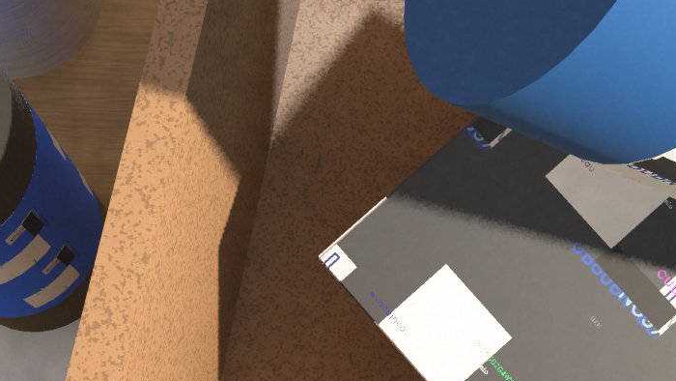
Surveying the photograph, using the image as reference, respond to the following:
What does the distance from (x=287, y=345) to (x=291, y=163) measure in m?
0.09

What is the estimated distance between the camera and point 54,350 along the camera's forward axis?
0.50 meters

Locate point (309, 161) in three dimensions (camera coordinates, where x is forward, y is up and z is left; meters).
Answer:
(0.523, 0.014, 0.014)

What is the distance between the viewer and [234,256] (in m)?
0.46

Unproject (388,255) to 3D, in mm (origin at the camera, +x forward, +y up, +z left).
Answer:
(369, -22, -17)

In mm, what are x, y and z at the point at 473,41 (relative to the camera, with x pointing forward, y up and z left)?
(234, 32, -29)

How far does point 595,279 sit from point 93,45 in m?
0.29

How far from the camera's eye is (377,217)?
0.37m

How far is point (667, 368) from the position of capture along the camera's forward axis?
1.201ft

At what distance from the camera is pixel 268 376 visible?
49.3cm

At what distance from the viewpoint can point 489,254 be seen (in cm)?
36.9

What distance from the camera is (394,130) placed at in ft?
1.73

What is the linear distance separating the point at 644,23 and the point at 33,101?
39.3 cm

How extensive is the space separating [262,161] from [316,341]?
0.287 ft

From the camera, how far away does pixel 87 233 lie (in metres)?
0.45

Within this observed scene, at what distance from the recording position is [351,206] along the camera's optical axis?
0.52m
